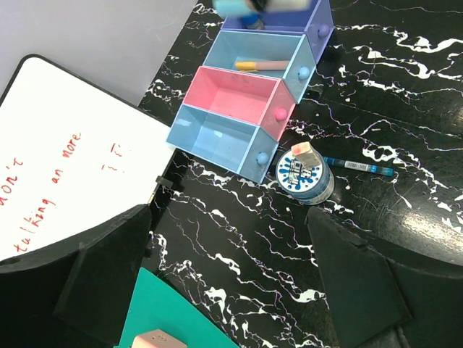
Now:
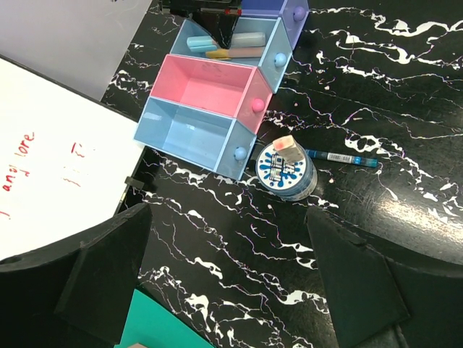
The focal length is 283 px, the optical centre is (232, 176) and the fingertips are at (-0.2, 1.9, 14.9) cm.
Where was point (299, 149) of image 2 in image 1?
[315, 155]
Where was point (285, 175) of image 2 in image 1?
[302, 178]
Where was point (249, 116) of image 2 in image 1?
[272, 124]
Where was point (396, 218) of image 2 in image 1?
[409, 225]
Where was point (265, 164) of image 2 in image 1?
[285, 168]
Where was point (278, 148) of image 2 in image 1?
[295, 153]
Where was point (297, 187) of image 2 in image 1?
[313, 190]
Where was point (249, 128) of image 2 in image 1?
[271, 135]
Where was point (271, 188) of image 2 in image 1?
[289, 191]
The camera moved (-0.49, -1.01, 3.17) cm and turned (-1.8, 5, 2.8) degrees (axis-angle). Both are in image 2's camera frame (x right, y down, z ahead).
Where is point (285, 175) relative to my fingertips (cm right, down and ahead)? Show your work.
Same point in image 1: (302, 178)
Lens distortion: small
With the camera's turn undone = (302, 178) rotated by (1.8, -5, -2.8) degrees = (276, 166)
Parallax in x = 276 - 285 = -9 px, too small to triangulate
Depth ≈ 32.8 cm
Right of the camera = (x - centre x) × depth / focal length = (285 - 232) × 32.8 / 283 = 6.1 cm
Down from the camera = (y - centre y) × depth / focal length = (175 - 176) × 32.8 / 283 = -0.1 cm
From the fingertips = (right, down, depth) - fingertips = (6.1, -0.1, 32.8) - (-0.2, 1.9, 14.9) = (6.3, -2.0, 17.9) cm
If I closed now, would that point be between the fingertips? no
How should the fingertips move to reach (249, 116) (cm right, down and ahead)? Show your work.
Same point in image 1: (272, 124)
Lens distortion: small
With the camera's turn undone = (272, 124) rotated by (1.8, -5, -2.8) degrees = (244, 114)
Parallax in x = 244 - 249 = -5 px, too small to triangulate
Depth ≈ 39.5 cm
Right of the camera = (x - centre x) × depth / focal length = (249 - 232) × 39.5 / 283 = 2.4 cm
Down from the camera = (y - centre y) × depth / focal length = (116 - 176) × 39.5 / 283 = -8.4 cm
From the fingertips = (right, down, depth) - fingertips = (2.4, -8.4, 39.5) - (-0.2, 1.9, 14.9) = (2.6, -10.3, 24.6) cm
If I closed now, would that point be between the fingertips? no
